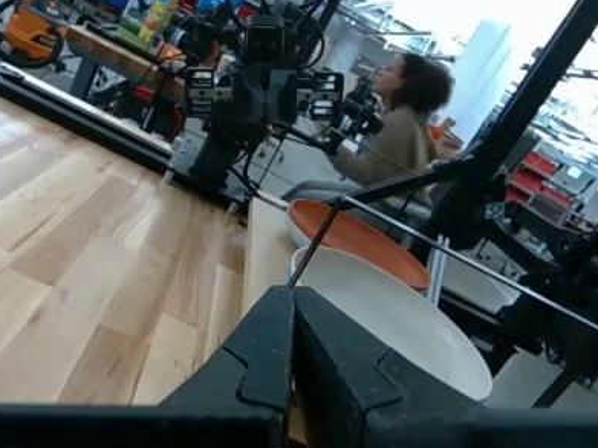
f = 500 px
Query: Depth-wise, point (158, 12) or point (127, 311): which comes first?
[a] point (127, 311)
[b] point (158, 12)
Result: [a]
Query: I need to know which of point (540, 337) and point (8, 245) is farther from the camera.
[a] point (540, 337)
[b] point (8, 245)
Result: [a]
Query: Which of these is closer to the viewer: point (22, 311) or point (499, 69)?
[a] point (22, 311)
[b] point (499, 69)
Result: [a]
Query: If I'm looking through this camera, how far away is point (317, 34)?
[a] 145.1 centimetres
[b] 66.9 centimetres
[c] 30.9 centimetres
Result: [b]
